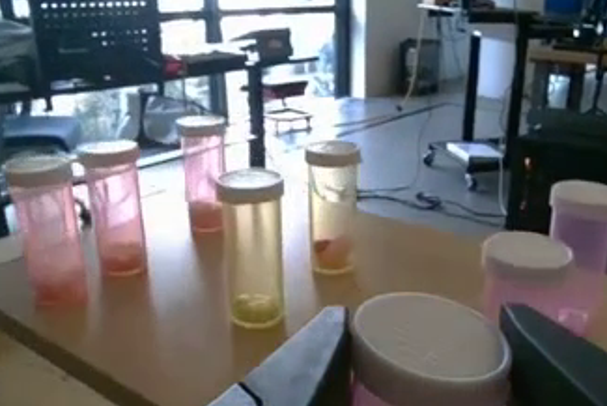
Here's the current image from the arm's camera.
The length of the pink bottle near (x=109, y=158) is about 65 mm.
The pink bottle near (x=109, y=158) sits 272 mm from the camera.
